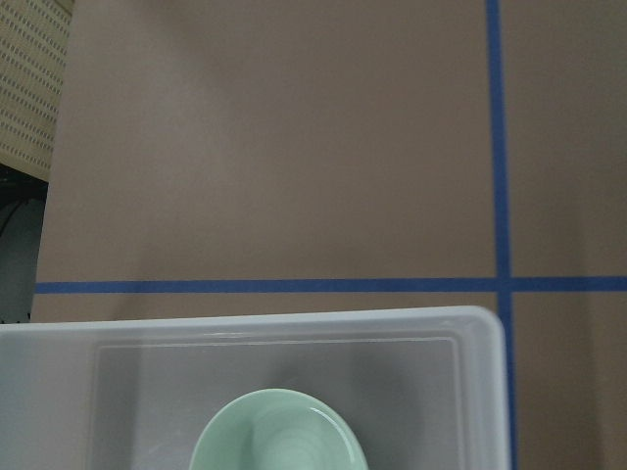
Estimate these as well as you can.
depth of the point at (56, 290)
Close to 39.9 cm.
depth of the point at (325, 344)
Close to 33.5 cm.
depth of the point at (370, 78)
Close to 36.8 cm.
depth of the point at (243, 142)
Close to 38.4 cm.
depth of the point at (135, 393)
Close to 36.2 cm.
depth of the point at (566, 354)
Close to 29.8 cm.
